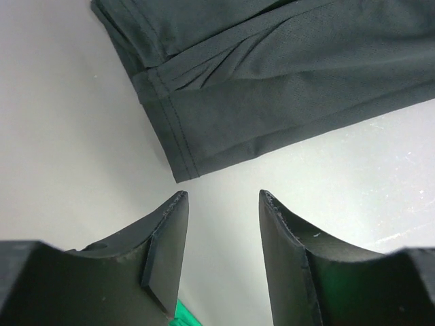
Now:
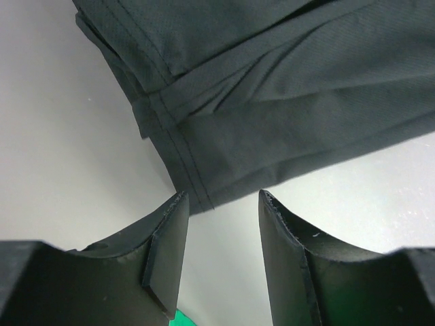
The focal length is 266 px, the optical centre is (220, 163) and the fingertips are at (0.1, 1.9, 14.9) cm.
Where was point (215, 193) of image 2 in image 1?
[200, 162]
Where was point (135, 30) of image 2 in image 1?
[138, 16]
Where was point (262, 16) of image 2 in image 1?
[241, 10]
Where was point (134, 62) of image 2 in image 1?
[137, 41]
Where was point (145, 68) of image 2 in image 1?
[145, 47]
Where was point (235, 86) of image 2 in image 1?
[218, 65]
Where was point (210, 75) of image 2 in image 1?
[198, 56]
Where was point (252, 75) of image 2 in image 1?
[232, 57]
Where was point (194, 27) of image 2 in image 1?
[187, 16]
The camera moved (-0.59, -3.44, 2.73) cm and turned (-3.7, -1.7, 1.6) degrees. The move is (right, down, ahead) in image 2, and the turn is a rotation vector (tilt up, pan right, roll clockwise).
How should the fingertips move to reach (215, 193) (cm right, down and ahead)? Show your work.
Match in image 1: (200, 162)
Lens distortion: small
With the camera's turn undone = (200, 162) rotated by (3.7, 1.7, -1.6) degrees = (208, 145)
Disparity in y = 145 - 193 = -48 px
Pixels from centre = 145 - 163 = -18 px
Depth = (focal length * move down - pixels from centre * move ahead) / disparity = (266 * (-3.44) - (-18) * 2.73) / (-48) = (-915.04 - (-49.14)) / (-48) = -865.9 / (-48) = 18.0 cm
Right of the camera = (x - centre x) * depth / focal length = (215 - 220) * 18.0 / 266 = -0.3 cm
Down from the camera = (y - centre y) * depth / focal length = (193 - 163) * 18.0 / 266 = 2.0 cm
Offset = (right, down, depth) - fingertips = (-0.3, 2.0, 18.0) - (0.1, 1.9, 14.9) = (-0.4, 0.1, 3.1) cm
Between the fingers? no
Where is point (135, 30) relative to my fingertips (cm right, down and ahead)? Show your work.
Match in image 1: (138, 16)
Lens distortion: small
With the camera's turn undone = (138, 16) rotated by (3.7, 1.7, -1.6) degrees = (139, -3)
Disparity in y = -3 - 30 = -33 px
Pixels from centre = -3 - 163 = -166 px
Depth = (focal length * move down - pixels from centre * move ahead) / disparity = (266 * (-3.44) - (-166) * 2.73) / (-33) = (-915.04 - (-453.18)) / (-33) = -461.86 / (-33) = 14.0 cm
Right of the camera = (x - centre x) * depth / focal length = (135 - 220) * 14.0 / 266 = -4.5 cm
Down from the camera = (y - centre y) * depth / focal length = (30 - 163) * 14.0 / 266 = -7.0 cm
Offset = (right, down, depth) - fingertips = (-4.5, -7.0, 14.0) - (0.1, 1.9, 14.9) = (-4.6, -8.9, -0.9) cm
Between the fingers? no
